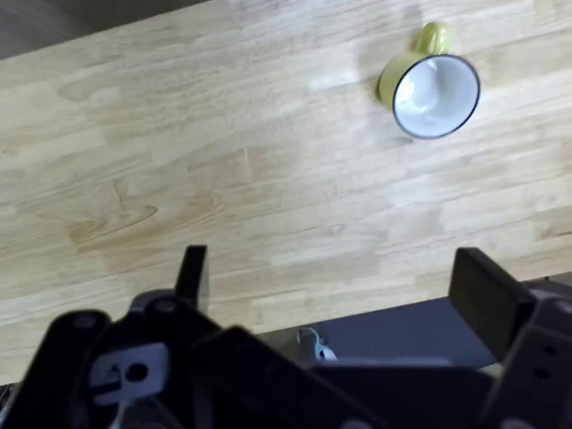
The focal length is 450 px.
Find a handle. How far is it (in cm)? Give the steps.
Location: (433, 36)
Endpoints: (431, 22), (431, 54)
Size in pixels = 54 - 22 = 32 px
Actual size ≈ 3.5 cm
Distance from the camera = focal length × actual size / size in pixels = 450 × 3.5 / 32 = 49.2 cm
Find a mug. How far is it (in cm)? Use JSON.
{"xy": [428, 86], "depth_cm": 58.4}
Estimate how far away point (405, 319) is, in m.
1.09
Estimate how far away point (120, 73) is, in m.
0.58
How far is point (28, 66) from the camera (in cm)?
57.8
